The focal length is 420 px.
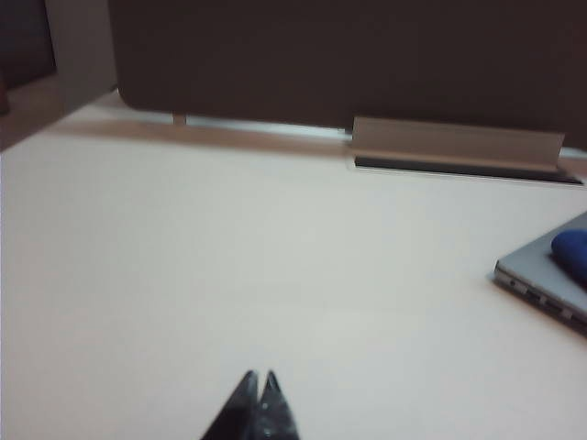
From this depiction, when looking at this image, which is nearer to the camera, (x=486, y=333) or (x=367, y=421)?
(x=367, y=421)

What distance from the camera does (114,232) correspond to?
451 millimetres

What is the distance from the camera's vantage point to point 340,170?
2.211ft

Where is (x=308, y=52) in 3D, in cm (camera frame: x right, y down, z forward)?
(1.3, -29.6, 73.3)

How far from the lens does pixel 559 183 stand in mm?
691

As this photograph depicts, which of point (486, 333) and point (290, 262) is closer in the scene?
point (486, 333)

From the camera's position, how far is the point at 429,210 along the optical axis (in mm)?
562

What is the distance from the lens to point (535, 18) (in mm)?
676

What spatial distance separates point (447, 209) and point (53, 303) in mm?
467

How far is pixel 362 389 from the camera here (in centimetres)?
29.2

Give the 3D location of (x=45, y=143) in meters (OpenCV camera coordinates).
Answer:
(-0.420, -0.128, 0.687)

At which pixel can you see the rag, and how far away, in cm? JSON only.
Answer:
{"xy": [570, 252], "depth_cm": 40.8}

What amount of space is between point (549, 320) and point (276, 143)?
21.09 inches

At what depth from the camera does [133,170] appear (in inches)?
23.86

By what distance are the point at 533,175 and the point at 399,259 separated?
425 millimetres

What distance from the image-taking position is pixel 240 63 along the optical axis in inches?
29.60

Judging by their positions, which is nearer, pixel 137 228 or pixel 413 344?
pixel 413 344

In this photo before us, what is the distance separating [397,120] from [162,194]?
1.423 ft
